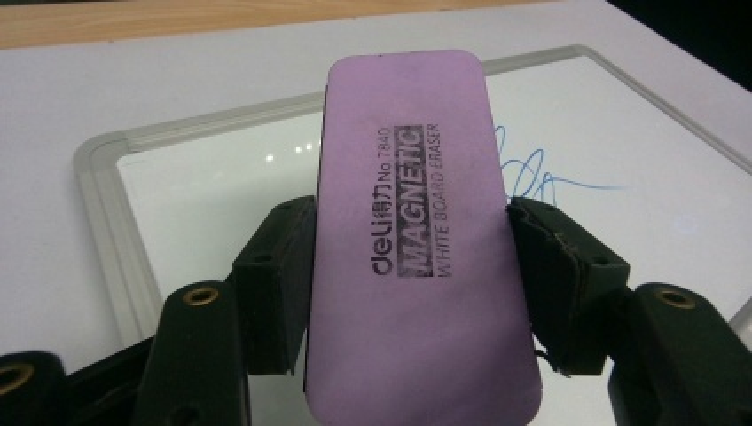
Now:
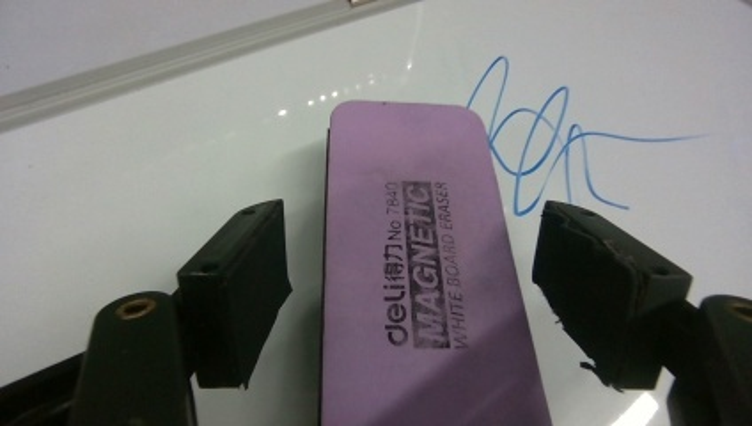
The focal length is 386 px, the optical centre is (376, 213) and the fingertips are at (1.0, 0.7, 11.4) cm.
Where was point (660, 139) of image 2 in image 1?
[601, 186]
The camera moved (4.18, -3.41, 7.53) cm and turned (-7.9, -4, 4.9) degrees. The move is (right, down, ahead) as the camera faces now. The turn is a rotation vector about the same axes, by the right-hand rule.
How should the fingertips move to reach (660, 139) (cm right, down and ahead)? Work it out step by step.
Same point in image 1: (601, 186)
Lens distortion: small
Corrected for the turn = (601, 186) rotated by (7.9, 4, -4.9) degrees = (639, 107)
Parallax in y = 107 - 139 = -32 px
Pixels from centre = 107 - 213 = -106 px
Depth = (focal length * move down - pixels from centre * move ahead) / parallax = (386 * (-3.41) - (-106) * 7.53) / (-32) = (-1316.26 - (-798.18)) / (-32) = -518.08 / (-32) = 16.2 cm
Right of the camera = (x - centre x) * depth / focal length = (660 - 376) * 16.2 / 386 = 11.9 cm
Down from the camera = (y - centre y) * depth / focal length = (139 - 213) * 16.2 / 386 = -3.1 cm
Offset = (right, down, depth) - fingertips = (11.9, -3.1, 16.2) - (1.0, 0.7, 11.4) = (10.9, -3.8, 4.8) cm
Between the fingers? no
